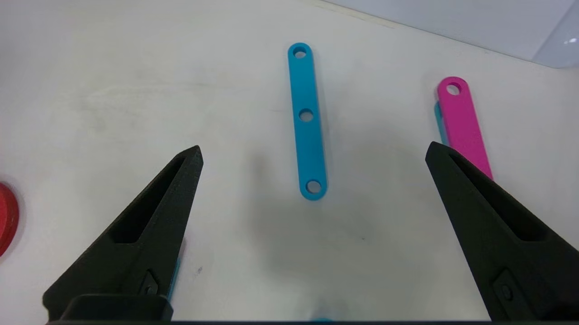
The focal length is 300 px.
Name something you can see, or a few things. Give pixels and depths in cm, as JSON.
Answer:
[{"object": "pink strip", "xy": [462, 122], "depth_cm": 18.8}, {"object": "blue strip", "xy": [308, 122], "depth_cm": 20.1}]

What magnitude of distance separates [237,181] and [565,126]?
0.23m

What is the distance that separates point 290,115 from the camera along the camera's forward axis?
0.21 m

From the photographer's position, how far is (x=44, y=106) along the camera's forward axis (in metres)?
0.23

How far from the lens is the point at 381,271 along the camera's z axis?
17.9 cm

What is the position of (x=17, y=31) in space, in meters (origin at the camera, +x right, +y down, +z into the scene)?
(-0.231, -0.114, 0.247)

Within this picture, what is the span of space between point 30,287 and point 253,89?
0.20 metres

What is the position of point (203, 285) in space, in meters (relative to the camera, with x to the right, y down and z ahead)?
(-0.055, 0.074, 0.183)

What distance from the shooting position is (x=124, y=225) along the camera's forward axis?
0.278ft

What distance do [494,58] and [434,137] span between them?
3.20 inches

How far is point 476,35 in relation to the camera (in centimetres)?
21.6

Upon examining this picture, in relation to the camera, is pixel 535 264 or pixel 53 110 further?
pixel 53 110

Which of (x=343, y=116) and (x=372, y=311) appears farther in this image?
(x=343, y=116)

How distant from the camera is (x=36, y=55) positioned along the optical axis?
0.24 metres

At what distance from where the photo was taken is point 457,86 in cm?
19.8

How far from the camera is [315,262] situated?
0.18 m

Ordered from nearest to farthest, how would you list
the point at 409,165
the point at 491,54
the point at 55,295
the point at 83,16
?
the point at 55,295, the point at 409,165, the point at 491,54, the point at 83,16

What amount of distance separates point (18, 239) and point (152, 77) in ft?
0.47
